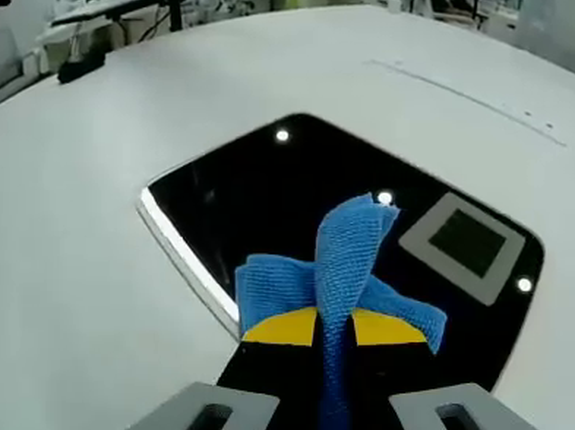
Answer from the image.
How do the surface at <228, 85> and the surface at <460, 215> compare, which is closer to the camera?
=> surface at <460, 215>
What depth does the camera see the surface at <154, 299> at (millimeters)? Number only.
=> 146
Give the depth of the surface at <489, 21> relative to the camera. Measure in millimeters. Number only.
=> 1686
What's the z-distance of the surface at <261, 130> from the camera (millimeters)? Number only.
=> 245
